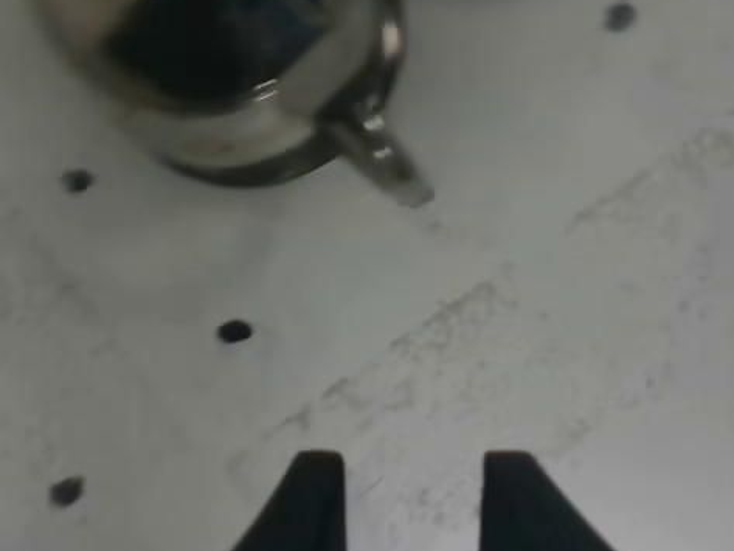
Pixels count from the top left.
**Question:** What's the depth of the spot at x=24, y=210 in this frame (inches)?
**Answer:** 11.4

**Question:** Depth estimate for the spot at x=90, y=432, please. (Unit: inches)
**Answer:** 11.3

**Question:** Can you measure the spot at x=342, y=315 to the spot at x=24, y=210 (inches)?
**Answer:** 4.0

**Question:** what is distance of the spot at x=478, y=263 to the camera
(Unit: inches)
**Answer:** 11.2

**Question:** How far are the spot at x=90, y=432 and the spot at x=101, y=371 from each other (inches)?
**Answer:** 0.7

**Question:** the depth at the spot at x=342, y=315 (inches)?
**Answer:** 11.3

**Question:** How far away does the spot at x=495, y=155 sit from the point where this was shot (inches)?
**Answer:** 11.3

